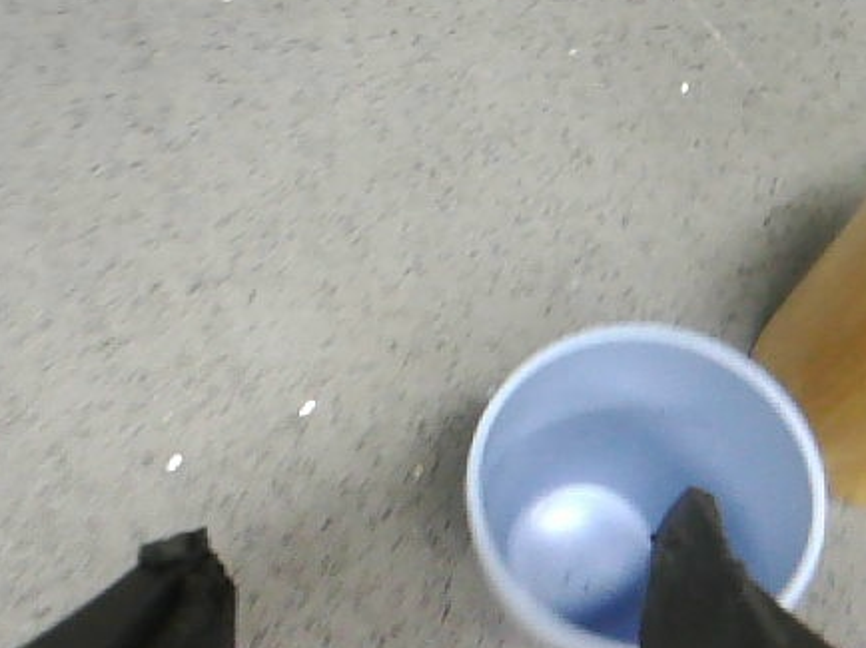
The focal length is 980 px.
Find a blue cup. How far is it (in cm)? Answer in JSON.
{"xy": [627, 413], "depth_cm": 26.1}
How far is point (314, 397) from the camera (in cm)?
33.3
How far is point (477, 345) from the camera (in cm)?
34.0
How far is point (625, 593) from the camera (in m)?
0.30
